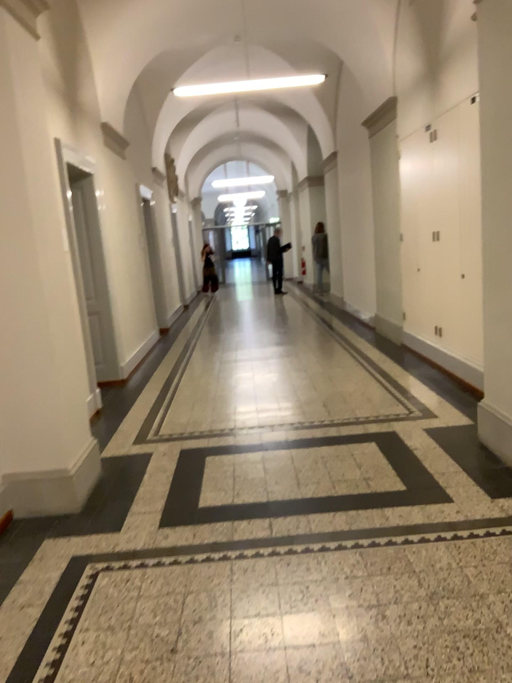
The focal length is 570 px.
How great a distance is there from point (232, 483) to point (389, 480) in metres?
0.96

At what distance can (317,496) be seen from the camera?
3.30m

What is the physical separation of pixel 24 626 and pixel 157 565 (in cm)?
61

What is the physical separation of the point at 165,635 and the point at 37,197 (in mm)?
2414

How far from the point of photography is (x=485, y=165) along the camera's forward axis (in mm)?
3432

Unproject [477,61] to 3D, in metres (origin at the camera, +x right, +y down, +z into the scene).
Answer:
(1.40, -1.77, 3.64)

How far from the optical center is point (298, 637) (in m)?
2.14

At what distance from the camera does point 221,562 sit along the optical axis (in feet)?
8.79

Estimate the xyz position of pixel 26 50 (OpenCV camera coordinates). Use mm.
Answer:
(-1325, -1660, 3299)

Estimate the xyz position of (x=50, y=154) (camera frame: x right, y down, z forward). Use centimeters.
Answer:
(-126, -113, 350)

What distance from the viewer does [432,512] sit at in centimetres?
300

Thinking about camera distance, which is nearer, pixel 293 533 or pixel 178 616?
pixel 178 616

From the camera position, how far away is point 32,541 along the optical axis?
9.92 feet

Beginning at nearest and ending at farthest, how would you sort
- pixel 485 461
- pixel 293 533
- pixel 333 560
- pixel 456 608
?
pixel 456 608 < pixel 333 560 < pixel 293 533 < pixel 485 461

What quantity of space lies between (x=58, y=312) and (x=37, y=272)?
0.91ft

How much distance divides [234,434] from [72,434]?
146 cm

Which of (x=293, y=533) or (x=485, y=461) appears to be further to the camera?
(x=485, y=461)

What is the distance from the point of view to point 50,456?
3324mm

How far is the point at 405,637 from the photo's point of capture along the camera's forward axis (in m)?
2.09

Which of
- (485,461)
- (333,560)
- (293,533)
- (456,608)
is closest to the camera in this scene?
(456,608)

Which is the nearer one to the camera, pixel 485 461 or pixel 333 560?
pixel 333 560

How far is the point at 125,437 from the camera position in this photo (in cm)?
459

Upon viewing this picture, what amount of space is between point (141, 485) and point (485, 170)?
2.87 meters
